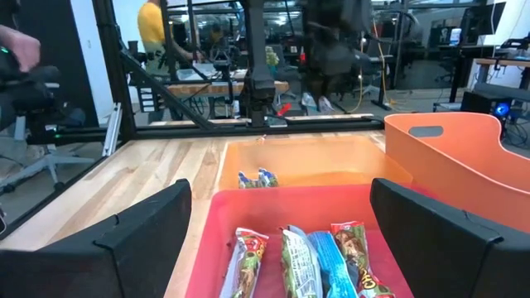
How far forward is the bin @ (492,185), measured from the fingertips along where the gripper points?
The bin @ (492,185) is 10.9 centimeters ahead.
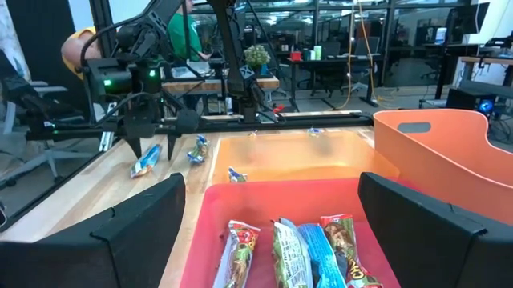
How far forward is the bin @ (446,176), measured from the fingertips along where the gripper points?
The bin @ (446,176) is 13.9 centimeters ahead.
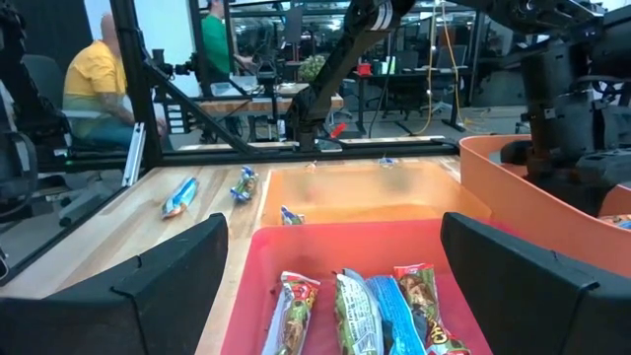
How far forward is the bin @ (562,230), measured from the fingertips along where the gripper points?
The bin @ (562,230) is 12.5 centimeters ahead.
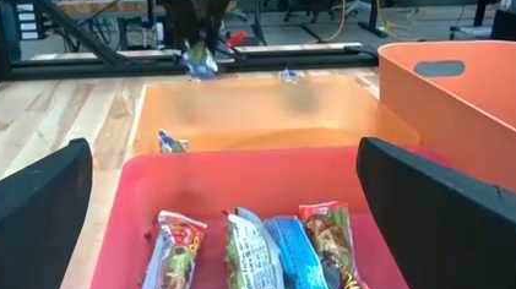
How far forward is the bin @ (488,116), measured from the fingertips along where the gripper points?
The bin @ (488,116) is 14.2 centimeters ahead.
